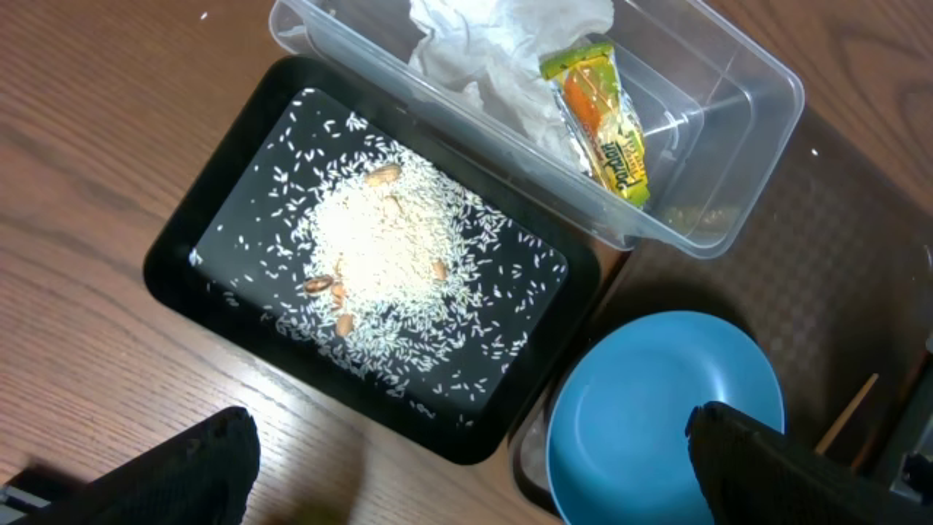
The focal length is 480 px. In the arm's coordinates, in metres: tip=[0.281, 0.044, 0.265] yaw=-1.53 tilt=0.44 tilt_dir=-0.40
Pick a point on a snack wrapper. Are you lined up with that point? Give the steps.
Snack wrapper: pixel (594, 101)
Spot straight below the gripper: (397, 287)
Gap right in the picture ≈ 0.138 m
Gap up in the picture ≈ 0.136 m
Picture right, in the arm's axes = (cos(yaw), sin(yaw)) = (cos(-1.53), sin(-1.53)) = (0.041, -0.999)
Picture up, in the arm's axes = (-sin(yaw), cos(yaw)) = (0.999, 0.041)
Move = gap right × picture right + gap up × picture up = 0.138 × (0.041, -0.999) + 0.136 × (0.999, 0.041) = (0.142, -0.132) m
Goal = tip + move = (0.281, 0.044) + (0.142, -0.132) = (0.423, -0.088) m
Length of the move = √(0.142² + (-0.132)²) = 0.194 m
Lined up (within 0.02 m)? 0.194 ≥ 0.02, so no
